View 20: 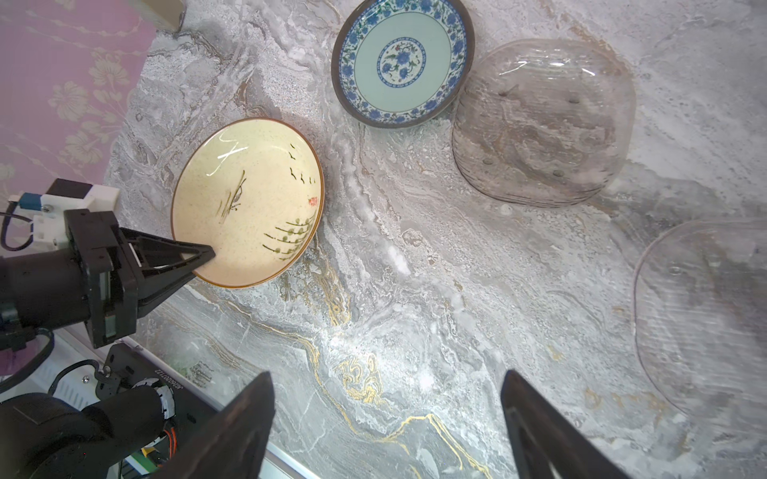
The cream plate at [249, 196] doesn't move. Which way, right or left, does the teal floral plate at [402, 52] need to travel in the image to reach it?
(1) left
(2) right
1
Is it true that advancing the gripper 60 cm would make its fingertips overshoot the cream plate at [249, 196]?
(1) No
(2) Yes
2
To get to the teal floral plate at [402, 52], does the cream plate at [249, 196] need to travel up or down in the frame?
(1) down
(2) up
2
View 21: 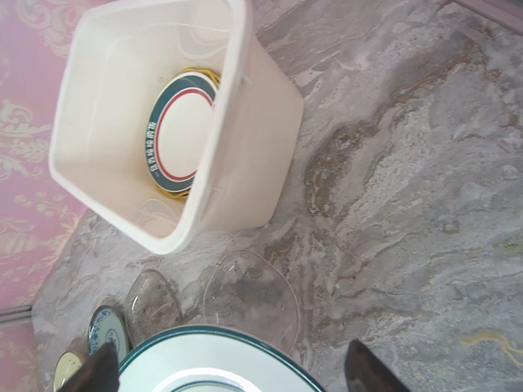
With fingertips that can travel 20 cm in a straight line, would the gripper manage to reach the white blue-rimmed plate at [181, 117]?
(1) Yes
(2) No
2
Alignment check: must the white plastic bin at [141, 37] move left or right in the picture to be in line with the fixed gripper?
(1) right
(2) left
1
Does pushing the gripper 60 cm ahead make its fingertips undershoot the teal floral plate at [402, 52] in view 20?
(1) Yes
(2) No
2
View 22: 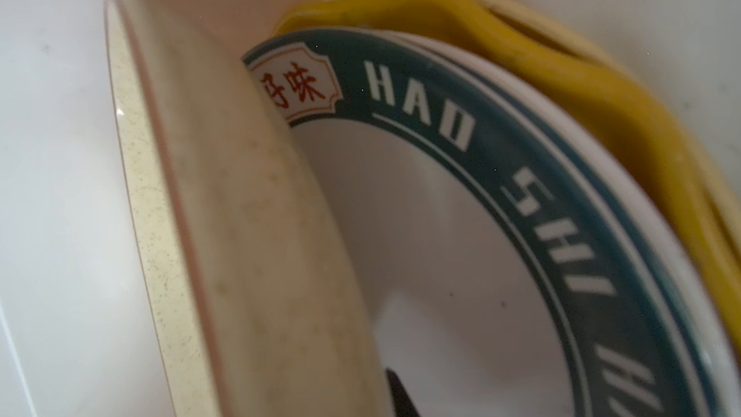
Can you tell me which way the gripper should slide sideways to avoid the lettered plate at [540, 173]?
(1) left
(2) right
1
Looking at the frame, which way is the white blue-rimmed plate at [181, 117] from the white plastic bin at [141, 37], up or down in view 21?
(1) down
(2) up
1
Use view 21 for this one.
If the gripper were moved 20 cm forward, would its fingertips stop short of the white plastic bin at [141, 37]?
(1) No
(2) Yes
2
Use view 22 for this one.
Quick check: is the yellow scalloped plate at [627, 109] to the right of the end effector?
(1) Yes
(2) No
1
